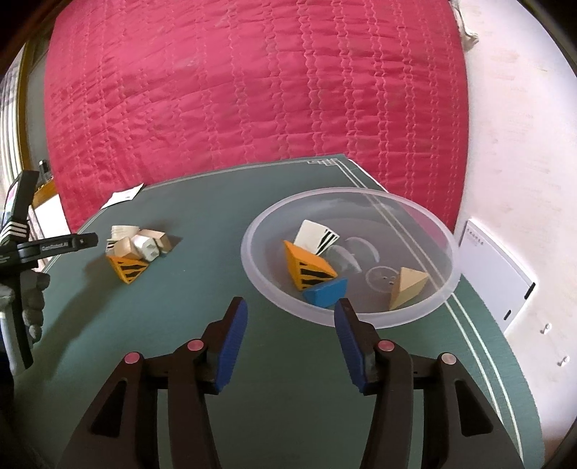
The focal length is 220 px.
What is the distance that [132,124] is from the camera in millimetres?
505

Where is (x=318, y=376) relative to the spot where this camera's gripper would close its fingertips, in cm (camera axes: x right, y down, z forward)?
(2.0, 5.7, 0.7)

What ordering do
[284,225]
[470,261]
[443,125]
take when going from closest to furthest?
1. [284,225]
2. [443,125]
3. [470,261]

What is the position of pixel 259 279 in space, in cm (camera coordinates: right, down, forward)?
(-2.3, 2.9, 17.4)

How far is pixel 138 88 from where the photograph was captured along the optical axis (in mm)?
443

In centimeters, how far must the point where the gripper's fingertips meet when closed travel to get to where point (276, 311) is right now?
6.6

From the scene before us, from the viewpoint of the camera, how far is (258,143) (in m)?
0.585

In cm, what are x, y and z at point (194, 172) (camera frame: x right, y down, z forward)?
(-28.9, -21.6, 61.1)

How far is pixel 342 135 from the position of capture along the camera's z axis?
0.577 metres

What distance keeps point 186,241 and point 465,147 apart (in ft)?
2.996

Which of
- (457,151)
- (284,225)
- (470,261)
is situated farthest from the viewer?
(470,261)

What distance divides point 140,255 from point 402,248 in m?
0.345

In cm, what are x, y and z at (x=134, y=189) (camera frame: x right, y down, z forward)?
(-50.7, -17.7, 58.3)

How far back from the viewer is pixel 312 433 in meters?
0.101

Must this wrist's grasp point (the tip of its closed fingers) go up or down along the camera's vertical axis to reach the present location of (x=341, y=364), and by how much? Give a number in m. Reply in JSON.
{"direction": "down", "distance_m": 0.052}

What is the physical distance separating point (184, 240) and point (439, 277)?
336 mm

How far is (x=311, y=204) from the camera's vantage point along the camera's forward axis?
0.298m

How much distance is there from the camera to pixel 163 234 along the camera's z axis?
270 millimetres

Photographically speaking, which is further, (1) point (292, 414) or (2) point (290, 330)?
(2) point (290, 330)

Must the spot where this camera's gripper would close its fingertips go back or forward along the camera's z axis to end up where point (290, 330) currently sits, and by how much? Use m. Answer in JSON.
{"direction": "forward", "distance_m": 0.042}

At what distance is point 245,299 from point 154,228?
0.866 ft

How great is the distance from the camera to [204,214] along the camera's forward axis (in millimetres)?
369

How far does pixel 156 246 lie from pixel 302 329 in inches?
8.97

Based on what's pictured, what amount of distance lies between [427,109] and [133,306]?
0.850 m

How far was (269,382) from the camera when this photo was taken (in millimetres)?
135

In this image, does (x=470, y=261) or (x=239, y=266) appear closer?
(x=239, y=266)

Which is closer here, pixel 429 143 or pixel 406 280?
pixel 406 280
